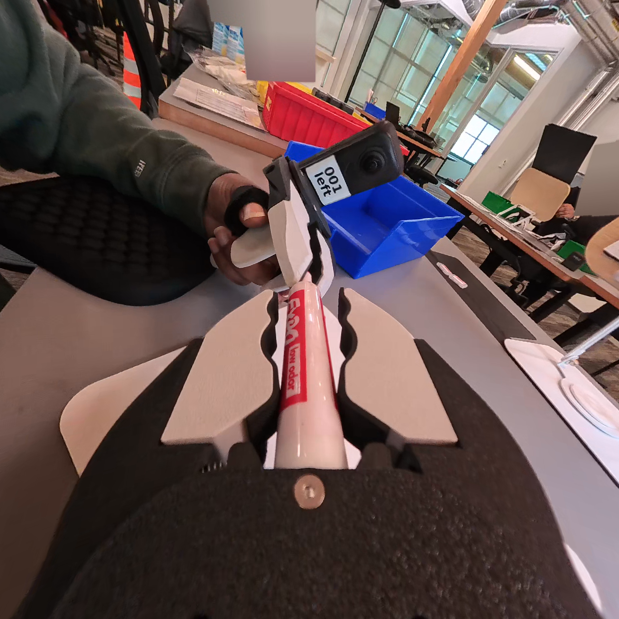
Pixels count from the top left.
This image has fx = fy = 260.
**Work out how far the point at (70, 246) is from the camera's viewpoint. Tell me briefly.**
Somewhere near 0.202 meters.

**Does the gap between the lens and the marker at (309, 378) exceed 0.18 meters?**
no

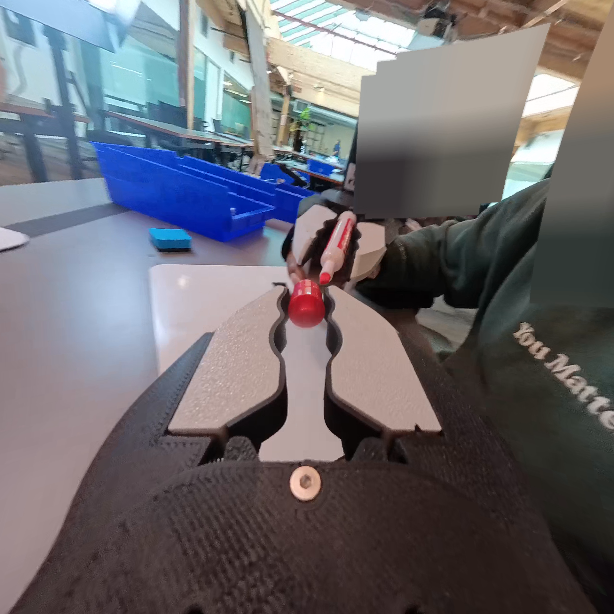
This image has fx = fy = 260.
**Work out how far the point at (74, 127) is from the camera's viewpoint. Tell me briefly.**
Somewhere near 0.646 meters.

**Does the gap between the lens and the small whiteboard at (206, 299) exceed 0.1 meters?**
yes

